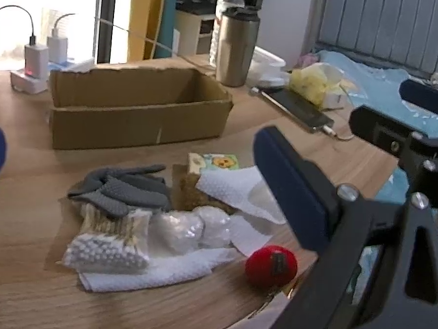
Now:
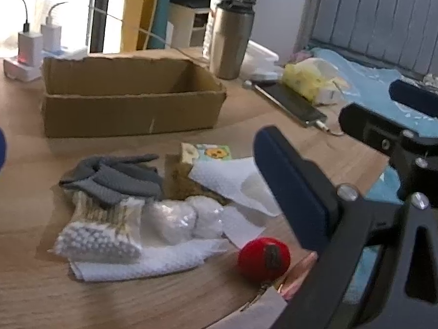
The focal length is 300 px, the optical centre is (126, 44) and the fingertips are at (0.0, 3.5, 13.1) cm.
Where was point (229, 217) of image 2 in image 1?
[236, 226]
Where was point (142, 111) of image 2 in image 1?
[148, 121]
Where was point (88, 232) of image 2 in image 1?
[97, 243]
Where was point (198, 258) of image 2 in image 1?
[205, 268]
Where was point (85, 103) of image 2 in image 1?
[92, 115]
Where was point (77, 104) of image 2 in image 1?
[84, 116]
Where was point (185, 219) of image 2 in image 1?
[192, 229]
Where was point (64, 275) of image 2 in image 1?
[72, 285]
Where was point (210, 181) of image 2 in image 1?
[217, 191]
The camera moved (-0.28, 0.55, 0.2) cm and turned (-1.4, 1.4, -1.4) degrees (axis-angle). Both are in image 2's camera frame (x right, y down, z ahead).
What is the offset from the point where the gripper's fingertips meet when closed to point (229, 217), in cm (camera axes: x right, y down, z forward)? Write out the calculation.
In image 1: (236, 226)
Lens distortion: too large to triangulate
Estimated depth: about 25.4 cm
Right of the camera: about 10.4 cm
Down from the camera: about 17.6 cm
From the fingertips = (right, down, depth) - fingertips = (10.4, 17.6, 25.4) - (0.0, 3.5, 13.1) = (10.4, 14.1, 12.3) cm
Between the fingers? no
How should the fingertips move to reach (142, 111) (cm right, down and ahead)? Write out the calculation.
In image 1: (148, 121)
Lens distortion: small
Without the rotation = (148, 121) rotated by (1.4, -1.4, 1.4) degrees = (139, 114)
Shift in x = 139 - 142 = -3 px, too small to triangulate
Estimated depth: about 38.7 cm
Right of the camera = (x - centre x) * depth / focal length = (142 - 126) * 38.7 / 300 = 2.1 cm
Down from the camera = (y - centre y) * depth / focal length = (111 - 44) * 38.7 / 300 = 8.6 cm
From the fingertips = (right, down, depth) - fingertips = (2.1, 8.6, 38.7) - (0.0, 3.5, 13.1) = (2.1, 5.1, 25.6) cm
Between the fingers? no
